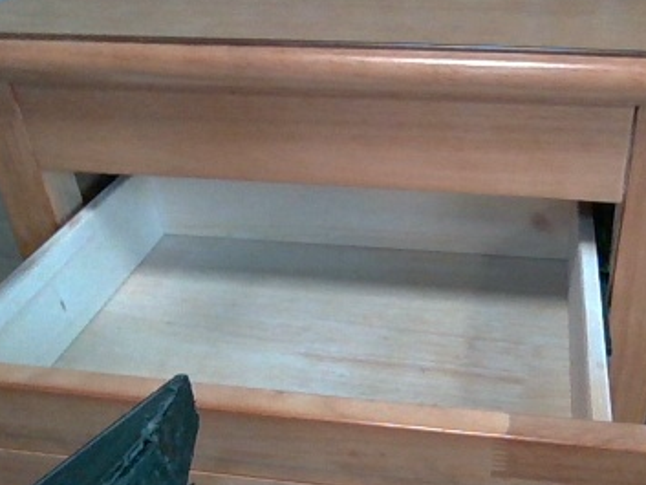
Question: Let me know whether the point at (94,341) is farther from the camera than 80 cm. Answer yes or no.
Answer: no

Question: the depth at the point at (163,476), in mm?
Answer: ~92 mm

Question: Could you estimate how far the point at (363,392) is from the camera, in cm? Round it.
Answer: ~46 cm

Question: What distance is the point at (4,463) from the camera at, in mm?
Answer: ~371 mm

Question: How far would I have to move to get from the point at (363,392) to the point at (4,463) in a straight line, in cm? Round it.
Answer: ~20 cm

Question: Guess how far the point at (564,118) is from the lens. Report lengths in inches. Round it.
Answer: ~15 in

